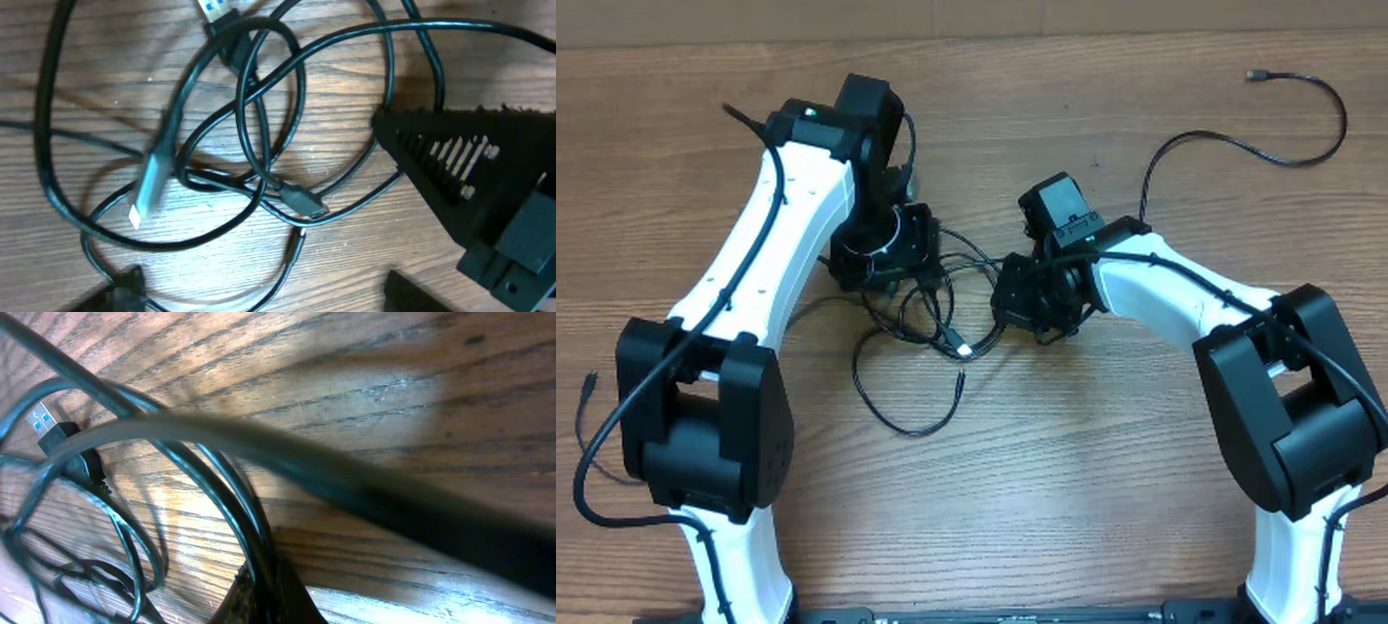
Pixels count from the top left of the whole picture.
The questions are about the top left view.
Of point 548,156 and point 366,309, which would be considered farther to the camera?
point 366,309

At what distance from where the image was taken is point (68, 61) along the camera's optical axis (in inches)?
5.64

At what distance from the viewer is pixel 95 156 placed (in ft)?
0.545

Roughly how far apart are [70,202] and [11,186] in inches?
1.07

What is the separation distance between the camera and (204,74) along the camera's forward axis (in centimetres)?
16.2

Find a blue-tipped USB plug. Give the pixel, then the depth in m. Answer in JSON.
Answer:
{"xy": [213, 1], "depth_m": 0.147}

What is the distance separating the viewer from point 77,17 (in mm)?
137

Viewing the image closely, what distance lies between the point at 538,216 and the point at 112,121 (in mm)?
180

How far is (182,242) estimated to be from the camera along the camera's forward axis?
201 millimetres

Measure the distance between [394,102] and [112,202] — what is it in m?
0.167

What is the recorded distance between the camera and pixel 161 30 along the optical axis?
5.81 inches

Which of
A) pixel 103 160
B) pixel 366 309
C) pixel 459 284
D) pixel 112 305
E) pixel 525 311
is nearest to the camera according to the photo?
pixel 112 305

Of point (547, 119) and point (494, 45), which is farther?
point (494, 45)

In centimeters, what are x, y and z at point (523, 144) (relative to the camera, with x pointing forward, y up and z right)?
(13.7, 0.5, 9.8)

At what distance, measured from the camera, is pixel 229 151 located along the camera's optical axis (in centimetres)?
18.6

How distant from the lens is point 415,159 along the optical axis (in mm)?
180

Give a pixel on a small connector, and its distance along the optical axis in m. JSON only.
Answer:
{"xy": [305, 201], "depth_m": 0.195}

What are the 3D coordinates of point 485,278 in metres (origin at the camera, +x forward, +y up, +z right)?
(0.128, -0.047, 0.079)

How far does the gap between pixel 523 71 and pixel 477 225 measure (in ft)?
0.408

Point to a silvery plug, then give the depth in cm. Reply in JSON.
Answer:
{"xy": [149, 184], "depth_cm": 16.3}
